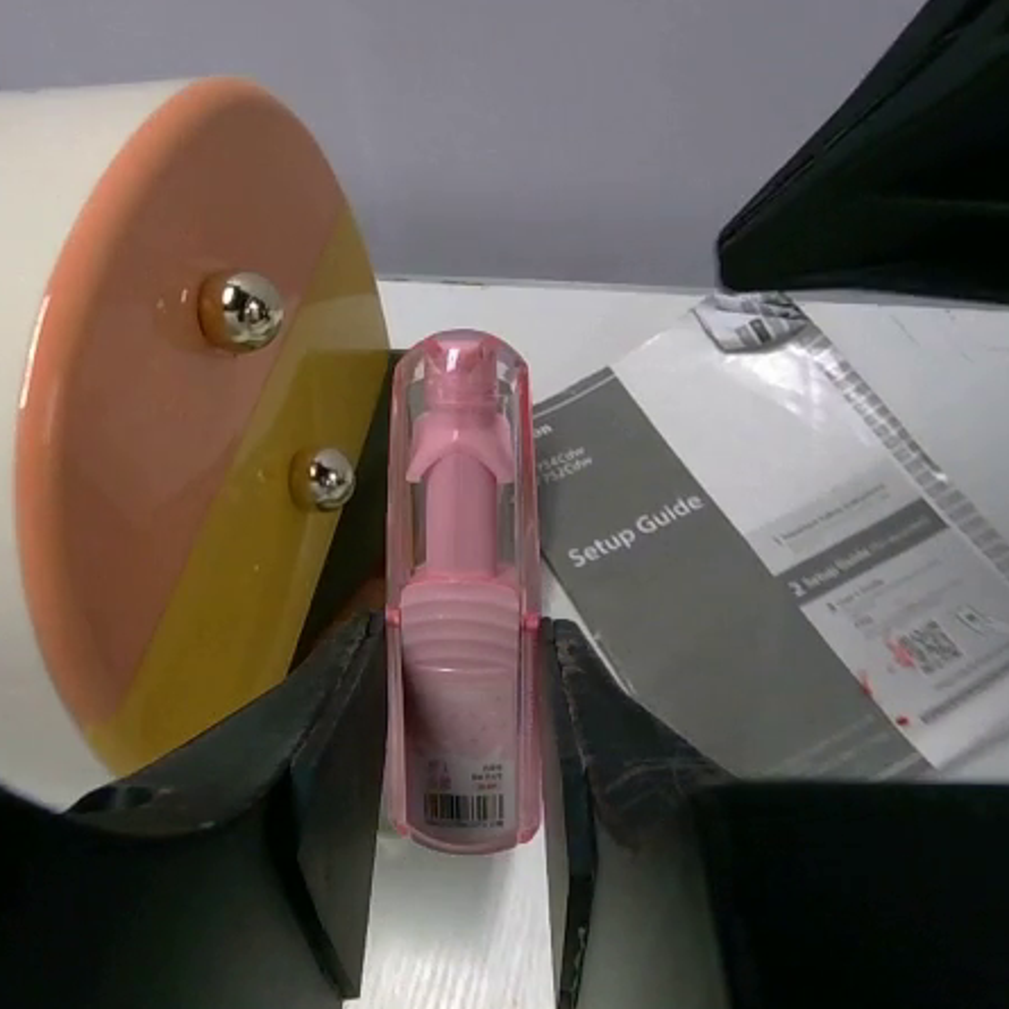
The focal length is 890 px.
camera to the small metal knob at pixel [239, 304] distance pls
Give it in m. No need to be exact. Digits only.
0.24

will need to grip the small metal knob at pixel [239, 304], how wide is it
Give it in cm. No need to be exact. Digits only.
2

